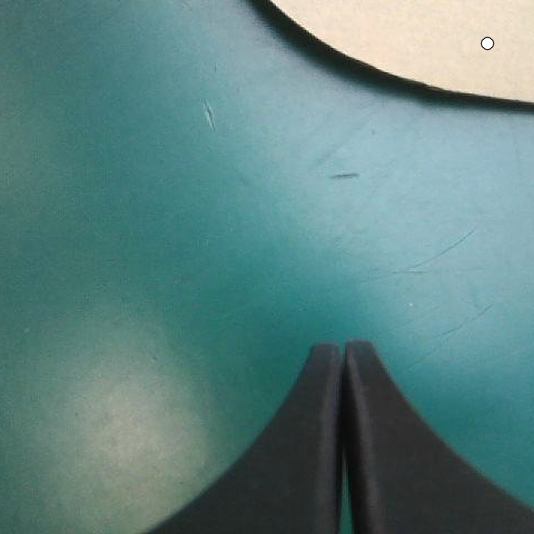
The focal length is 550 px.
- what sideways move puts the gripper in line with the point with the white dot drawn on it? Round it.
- 5 cm to the right.
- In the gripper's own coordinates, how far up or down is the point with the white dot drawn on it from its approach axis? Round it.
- 7 cm up.
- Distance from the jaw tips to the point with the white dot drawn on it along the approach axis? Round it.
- ~10 cm.
